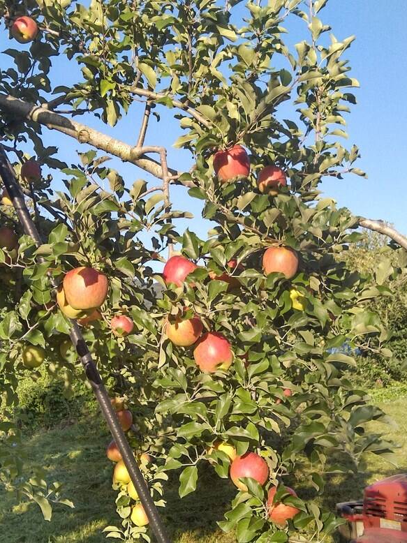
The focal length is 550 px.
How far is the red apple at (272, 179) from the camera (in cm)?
177.5
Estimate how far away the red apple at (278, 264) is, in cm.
166.4
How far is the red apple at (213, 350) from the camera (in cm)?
165.6
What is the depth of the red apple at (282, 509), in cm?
157.3
